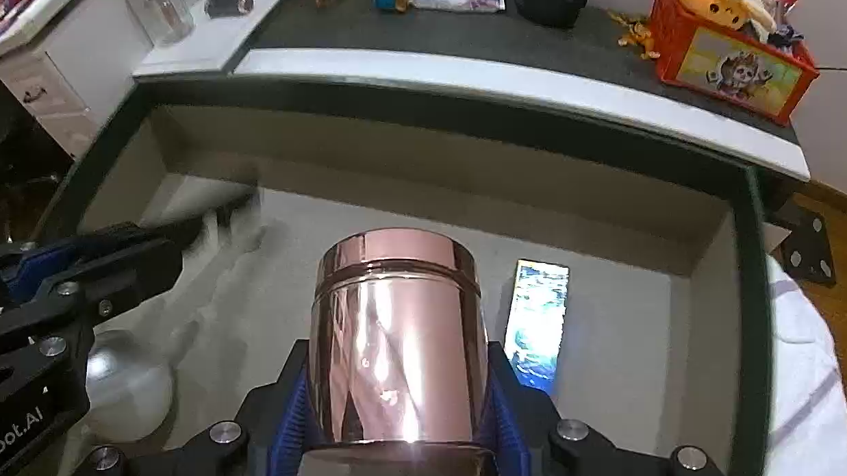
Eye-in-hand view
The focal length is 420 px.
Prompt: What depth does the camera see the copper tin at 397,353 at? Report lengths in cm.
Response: Roughly 8.7 cm.

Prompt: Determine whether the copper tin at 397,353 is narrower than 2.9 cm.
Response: No

